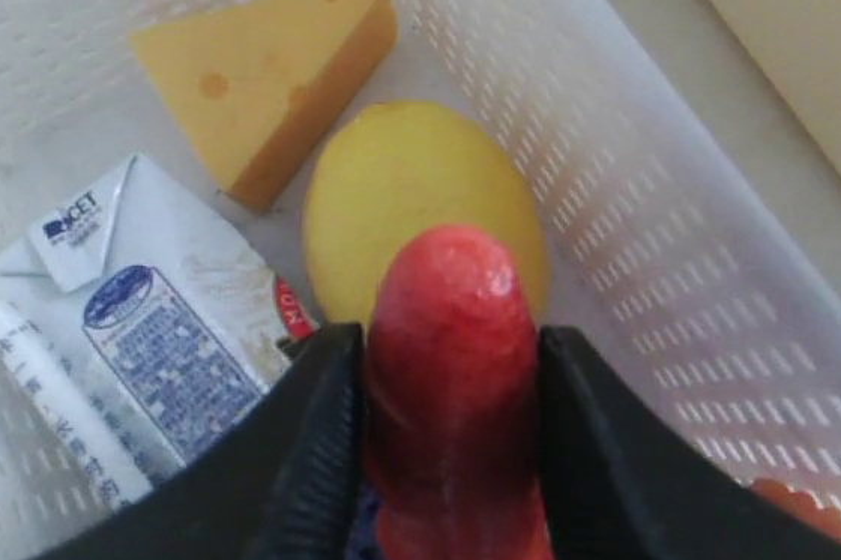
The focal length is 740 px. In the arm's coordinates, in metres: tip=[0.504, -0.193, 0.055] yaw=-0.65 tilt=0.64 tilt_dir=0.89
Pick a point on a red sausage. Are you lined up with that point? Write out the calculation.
Red sausage: at (454, 380)
Going straight down, the gripper lands at: (458, 379)
Error right in the picture ≈ -0.002 m
Error up in the picture ≈ 0.000 m
Picture right, in the arm's axes = (cos(yaw), sin(yaw)) = (cos(-0.65), sin(-0.65)) = (0.796, -0.605)
Picture up, in the arm's axes = (-sin(yaw), cos(yaw)) = (0.605, 0.796)
Move = error right × picture right + error up × picture up = -0.002 × (0.796, -0.605) + 0.000 × (0.605, 0.796) = (-0.002, 0.001) m
Goal = tip + move = (0.504, -0.193) + (-0.002, 0.001) = (0.502, -0.192) m
Length of the move = √((-0.002)² + 0.001²) = 0.002 m
Lined up (within 0.02 m)? 0.002 < 0.02, so yes
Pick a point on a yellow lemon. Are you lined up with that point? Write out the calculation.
Yellow lemon: at (421, 209)
Going straight down, the gripper lands at: (458, 379)
Error right in the picture ≈ -0.007 m
Error up in the picture ≈ 0.035 m
Picture right, in the arm's axes = (cos(yaw), sin(yaw)) = (cos(-0.65), sin(-0.65)) = (0.796, -0.605)
Picture up, in the arm's axes = (-sin(yaw), cos(yaw)) = (0.605, 0.796)
Move = error right × picture right + error up × picture up = -0.007 × (0.796, -0.605) + 0.035 × (0.605, 0.796) = (0.016, 0.032) m
Goal = tip + move = (0.504, -0.193) + (0.016, 0.032) = (0.520, -0.161) m
Length of the move = √(0.016² + 0.032²) = 0.036 m
Lined up (within 0.02 m)? 0.036 ≥ 0.02, so no
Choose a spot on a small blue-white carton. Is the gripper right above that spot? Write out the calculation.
Small blue-white carton: at (135, 320)
Going straight down, the gripper lands at: (458, 379)
Error right in the picture ≈ -0.064 m
Error up in the picture ≈ 0.012 m
Picture right, in the arm's axes = (cos(yaw), sin(yaw)) = (cos(-0.65), sin(-0.65)) = (0.796, -0.605)
Picture up, in the arm's axes = (-sin(yaw), cos(yaw)) = (0.605, 0.796)
Move = error right × picture right + error up × picture up = -0.064 × (0.796, -0.605) + 0.012 × (0.605, 0.796) = (-0.044, 0.048) m
Goal = tip + move = (0.504, -0.193) + (-0.044, 0.048) = (0.460, -0.145) m
Length of the move = √((-0.044)² + 0.048²) = 0.065 m
Lined up (within 0.02 m)? 0.065 ≥ 0.02, so no
